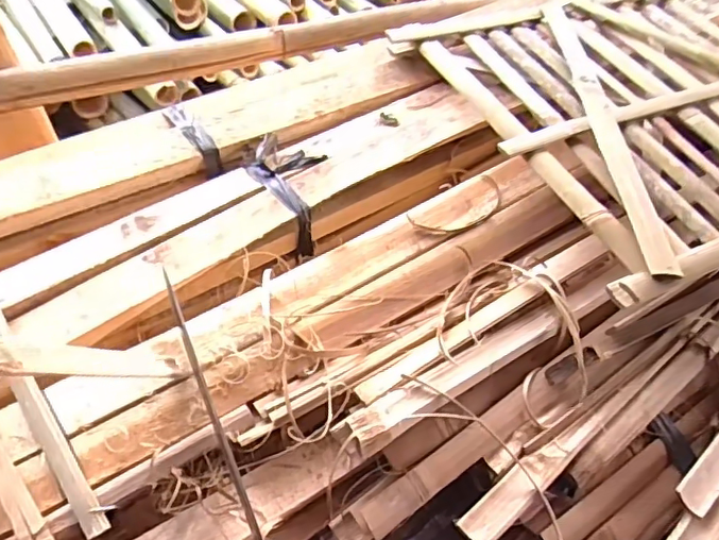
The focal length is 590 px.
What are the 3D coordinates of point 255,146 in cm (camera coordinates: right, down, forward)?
(-12.0, -14.1, 70.9)

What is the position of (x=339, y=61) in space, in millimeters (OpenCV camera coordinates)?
(-25, -270, 806)

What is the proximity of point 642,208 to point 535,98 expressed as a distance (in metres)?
0.213

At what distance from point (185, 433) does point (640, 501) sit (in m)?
0.434

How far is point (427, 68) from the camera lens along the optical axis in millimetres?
813

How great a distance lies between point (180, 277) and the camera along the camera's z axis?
1.937ft

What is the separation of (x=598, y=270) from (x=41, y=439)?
1.873 ft

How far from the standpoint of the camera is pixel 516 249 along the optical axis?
2.079ft

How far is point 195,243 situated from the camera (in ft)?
2.017

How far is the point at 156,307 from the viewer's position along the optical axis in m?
0.624

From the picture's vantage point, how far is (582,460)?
0.530m

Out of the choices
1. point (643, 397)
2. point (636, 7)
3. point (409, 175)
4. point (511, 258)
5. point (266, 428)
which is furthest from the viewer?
point (636, 7)

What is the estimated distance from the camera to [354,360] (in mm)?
562

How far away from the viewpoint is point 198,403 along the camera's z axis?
52.6 centimetres

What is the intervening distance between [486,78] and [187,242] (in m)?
0.448

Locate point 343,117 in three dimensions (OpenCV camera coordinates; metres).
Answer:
(-0.019, -0.185, 0.752)

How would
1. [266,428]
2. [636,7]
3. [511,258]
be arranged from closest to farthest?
1. [266,428]
2. [511,258]
3. [636,7]

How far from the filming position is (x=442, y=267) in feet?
2.034

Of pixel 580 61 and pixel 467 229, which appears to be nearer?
pixel 467 229

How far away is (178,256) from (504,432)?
364 mm

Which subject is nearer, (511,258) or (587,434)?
(587,434)

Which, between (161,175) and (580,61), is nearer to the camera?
(161,175)

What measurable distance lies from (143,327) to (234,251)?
12.6 cm
